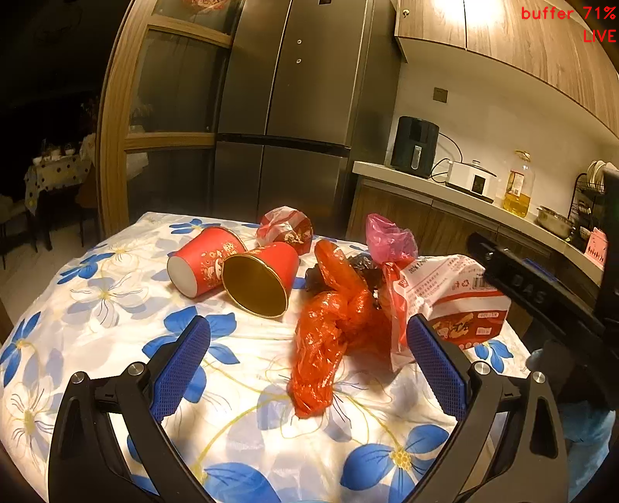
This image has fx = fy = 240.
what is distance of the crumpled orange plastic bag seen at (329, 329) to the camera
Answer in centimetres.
From the lens, the crumpled orange plastic bag seen at (329, 329) is about 18.8cm away.

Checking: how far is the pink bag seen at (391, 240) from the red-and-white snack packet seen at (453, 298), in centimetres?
The 3D distance between the pink bag seen at (391, 240) and the red-and-white snack packet seen at (453, 298) comes to 19.3cm.

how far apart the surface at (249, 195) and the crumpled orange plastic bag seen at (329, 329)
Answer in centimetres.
Going straight from the surface at (249, 195) to the crumpled orange plastic bag seen at (329, 329) covers 97.4cm.

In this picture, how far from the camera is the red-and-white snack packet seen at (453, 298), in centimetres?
Measured from the camera, the red-and-white snack packet seen at (453, 298) is 19.1cm away.

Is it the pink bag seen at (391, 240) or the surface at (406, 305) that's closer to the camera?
Of the two, the pink bag seen at (391, 240) and the surface at (406, 305), the one nearest the camera is the surface at (406, 305).

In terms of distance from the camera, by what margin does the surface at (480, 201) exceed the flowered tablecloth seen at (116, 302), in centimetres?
Along the optical axis, the surface at (480, 201) is offset behind the flowered tablecloth seen at (116, 302) by 49.8cm.

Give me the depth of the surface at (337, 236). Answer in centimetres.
Measured from the camera, the surface at (337, 236) is 101.7cm away.

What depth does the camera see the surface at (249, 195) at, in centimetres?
The range from the camera to the surface at (249, 195) is 105.9cm.

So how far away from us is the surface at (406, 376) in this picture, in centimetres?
Seen from the camera, the surface at (406, 376) lies at a depth of 19.7cm.

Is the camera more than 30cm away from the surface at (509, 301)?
no

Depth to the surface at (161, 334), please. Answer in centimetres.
The surface at (161, 334) sits 18.3cm from the camera.

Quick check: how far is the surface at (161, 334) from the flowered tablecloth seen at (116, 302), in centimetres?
The direct distance between the surface at (161, 334) and the flowered tablecloth seen at (116, 302) works out to 7.9cm.

